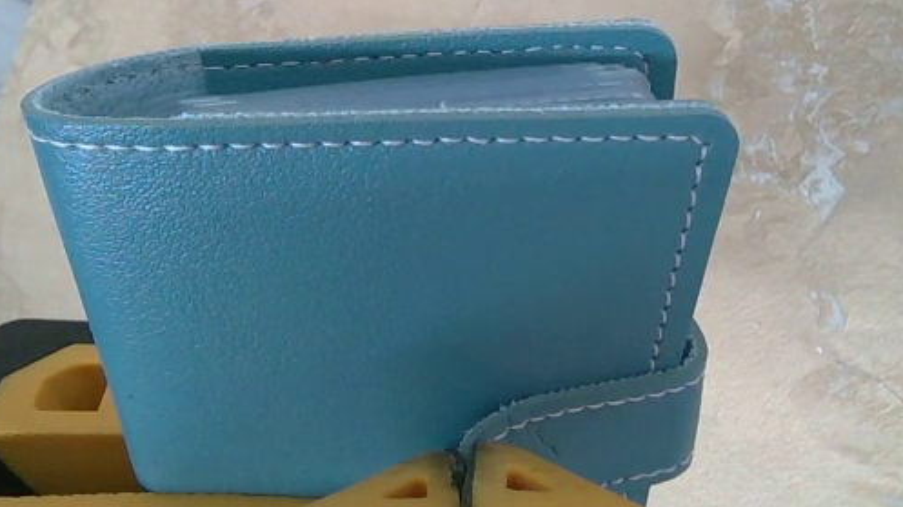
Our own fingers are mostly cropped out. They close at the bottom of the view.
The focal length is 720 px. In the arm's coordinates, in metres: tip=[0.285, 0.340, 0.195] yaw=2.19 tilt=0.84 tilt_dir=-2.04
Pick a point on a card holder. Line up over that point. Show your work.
Card holder: at (331, 295)
Where the gripper would land: (713, 441)
Gap right in the image ≈ -0.005 m
Gap up in the image ≈ 0.022 m
Image right, in the arm's axes = (cos(yaw), sin(yaw)) = (cos(2.19), sin(2.19)) = (-0.580, 0.814)
Image up, in the arm's axes = (-sin(yaw), cos(yaw)) = (-0.814, -0.580)
Move = gap right × image right + gap up × image up = -0.005 × (-0.580, 0.814) + 0.022 × (-0.814, -0.580) = (-0.015, -0.017) m
Target = tip + move = (0.285, 0.340) + (-0.015, -0.017) = (0.270, 0.323) m
Distance to move = √((-0.015)² + (-0.017)²) = 0.023 m
Lined up already (within 0.02 m)? 0.023 ≥ 0.02, so no
